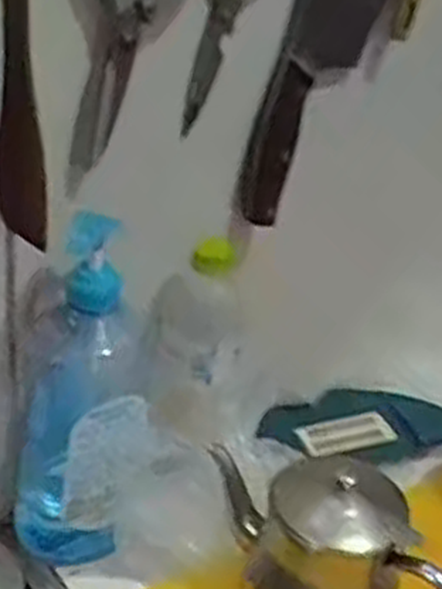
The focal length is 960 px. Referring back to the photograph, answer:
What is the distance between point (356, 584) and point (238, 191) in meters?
0.30

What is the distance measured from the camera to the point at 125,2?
594mm

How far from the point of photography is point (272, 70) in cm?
70.4

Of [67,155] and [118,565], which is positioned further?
[118,565]

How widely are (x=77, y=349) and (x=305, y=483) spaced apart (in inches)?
7.19

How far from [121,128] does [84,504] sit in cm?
28.3

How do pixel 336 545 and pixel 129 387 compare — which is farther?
pixel 129 387

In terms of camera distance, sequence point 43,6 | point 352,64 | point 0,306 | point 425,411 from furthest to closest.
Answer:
point 425,411 > point 352,64 > point 0,306 > point 43,6

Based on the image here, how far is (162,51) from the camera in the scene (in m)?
0.64

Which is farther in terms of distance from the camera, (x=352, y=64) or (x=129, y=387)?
(x=352, y=64)

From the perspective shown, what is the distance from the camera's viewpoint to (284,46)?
0.70 meters

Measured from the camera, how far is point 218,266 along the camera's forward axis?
71.4 cm

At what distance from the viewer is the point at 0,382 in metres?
0.69

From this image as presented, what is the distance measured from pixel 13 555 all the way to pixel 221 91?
385 millimetres

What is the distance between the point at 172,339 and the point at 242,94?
0.18 m

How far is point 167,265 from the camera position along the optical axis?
0.72 m

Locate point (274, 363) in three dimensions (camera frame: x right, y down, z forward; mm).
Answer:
(48, 64, 881)

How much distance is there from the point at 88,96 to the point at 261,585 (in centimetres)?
34.2

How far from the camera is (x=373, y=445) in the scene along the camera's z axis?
0.88m

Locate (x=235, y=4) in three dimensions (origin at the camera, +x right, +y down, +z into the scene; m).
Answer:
(0.009, -0.191, 0.657)

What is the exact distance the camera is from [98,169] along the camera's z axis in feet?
2.13

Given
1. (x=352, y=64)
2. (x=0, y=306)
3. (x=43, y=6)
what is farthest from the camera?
(x=352, y=64)

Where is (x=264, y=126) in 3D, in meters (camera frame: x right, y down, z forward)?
(0.031, -0.123, 0.721)
